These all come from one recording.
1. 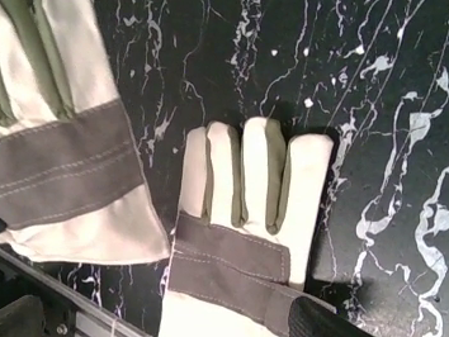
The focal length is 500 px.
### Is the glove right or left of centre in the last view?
left

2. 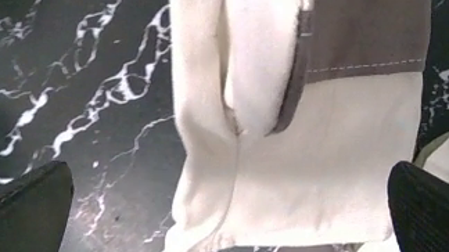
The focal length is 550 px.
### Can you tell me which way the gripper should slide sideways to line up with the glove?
right

